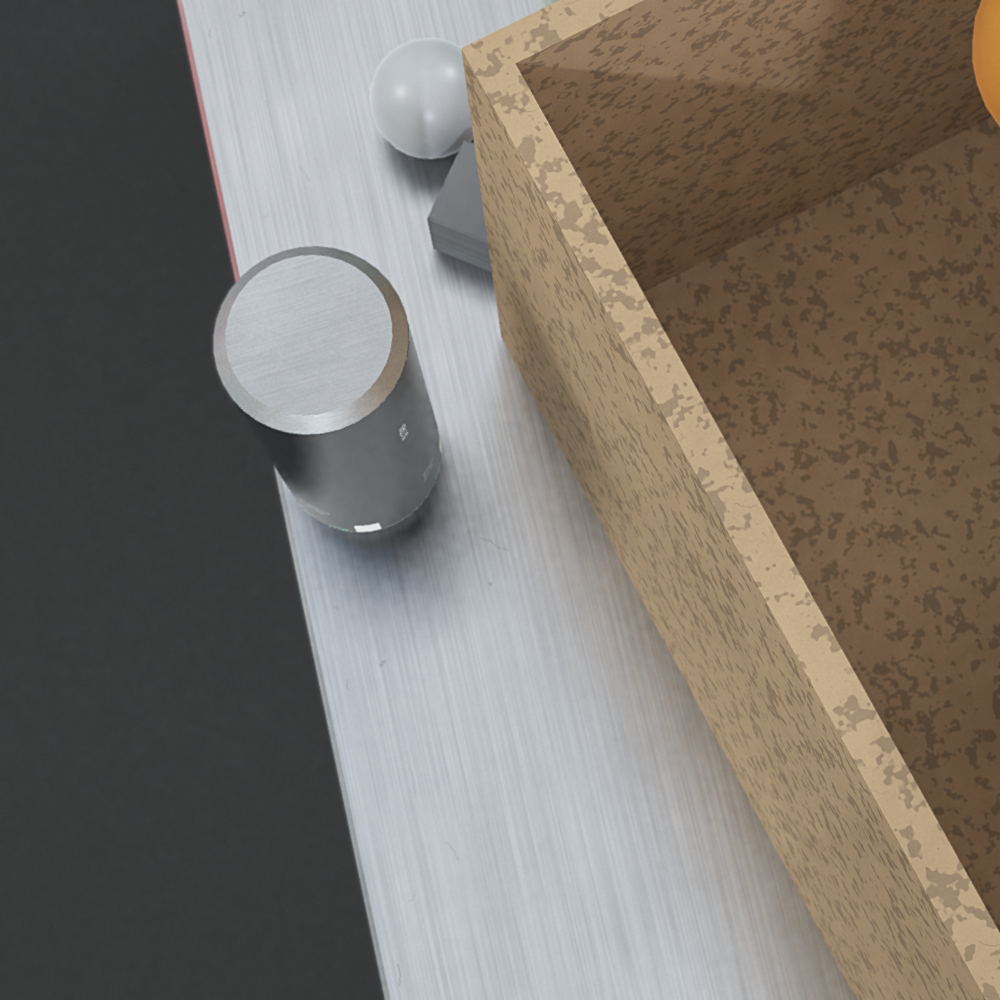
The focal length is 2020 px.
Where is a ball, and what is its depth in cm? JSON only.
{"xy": [422, 98], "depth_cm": 65.9}
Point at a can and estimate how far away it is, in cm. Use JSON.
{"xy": [331, 385], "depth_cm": 53.8}
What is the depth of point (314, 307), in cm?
54.3
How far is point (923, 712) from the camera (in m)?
0.643
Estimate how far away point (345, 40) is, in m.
0.706
